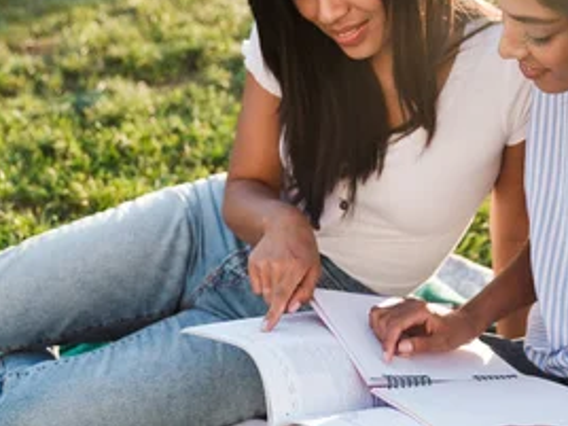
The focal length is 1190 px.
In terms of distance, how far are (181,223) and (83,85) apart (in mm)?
2351

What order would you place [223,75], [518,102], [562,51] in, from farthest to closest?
[223,75] > [518,102] > [562,51]

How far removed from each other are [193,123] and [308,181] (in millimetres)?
1908

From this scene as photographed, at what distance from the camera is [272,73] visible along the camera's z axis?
3.04 metres

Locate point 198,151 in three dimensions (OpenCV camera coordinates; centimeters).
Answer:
(-34, -24, 468)

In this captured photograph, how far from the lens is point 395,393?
8.00 ft

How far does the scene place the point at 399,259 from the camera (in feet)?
10.1

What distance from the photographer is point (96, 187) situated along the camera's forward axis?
440cm

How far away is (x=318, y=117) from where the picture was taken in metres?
3.01

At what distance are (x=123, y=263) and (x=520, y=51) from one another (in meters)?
1.25

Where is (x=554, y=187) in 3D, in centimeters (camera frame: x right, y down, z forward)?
(61, -6, 270)

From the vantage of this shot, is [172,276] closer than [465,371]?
No

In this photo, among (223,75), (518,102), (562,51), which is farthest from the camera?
(223,75)

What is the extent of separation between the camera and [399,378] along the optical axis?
2537mm

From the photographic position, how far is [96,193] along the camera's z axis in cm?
435

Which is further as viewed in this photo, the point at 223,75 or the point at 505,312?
the point at 223,75

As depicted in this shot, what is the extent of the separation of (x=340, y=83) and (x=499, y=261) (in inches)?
26.0

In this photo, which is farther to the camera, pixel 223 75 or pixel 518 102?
pixel 223 75

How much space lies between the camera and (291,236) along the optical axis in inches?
112

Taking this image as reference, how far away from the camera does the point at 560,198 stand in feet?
8.79

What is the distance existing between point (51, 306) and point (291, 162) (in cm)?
73

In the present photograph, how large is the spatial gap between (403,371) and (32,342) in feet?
3.54

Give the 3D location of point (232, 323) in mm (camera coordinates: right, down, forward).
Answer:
(-118, 251, 2708)
